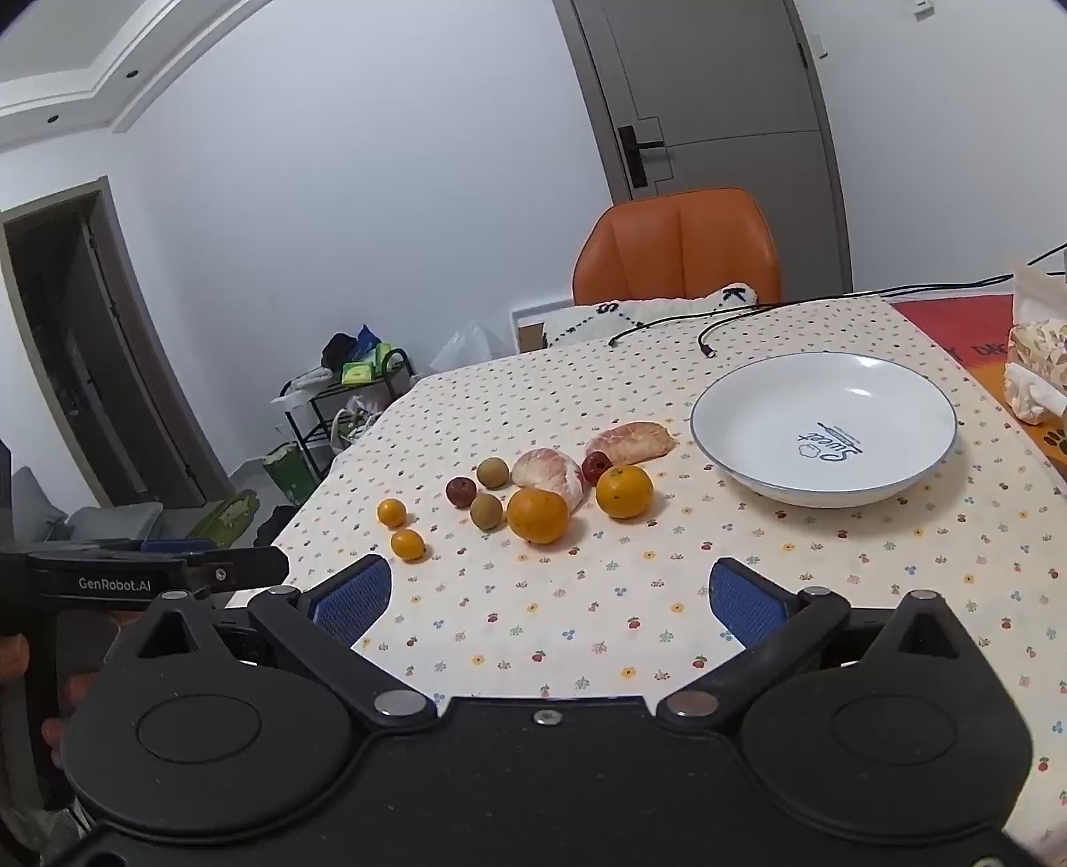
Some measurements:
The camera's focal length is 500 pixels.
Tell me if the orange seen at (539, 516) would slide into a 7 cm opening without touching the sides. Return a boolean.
True
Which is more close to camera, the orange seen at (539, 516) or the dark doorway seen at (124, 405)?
The orange.
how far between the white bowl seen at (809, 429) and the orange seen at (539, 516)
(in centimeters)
23 cm.
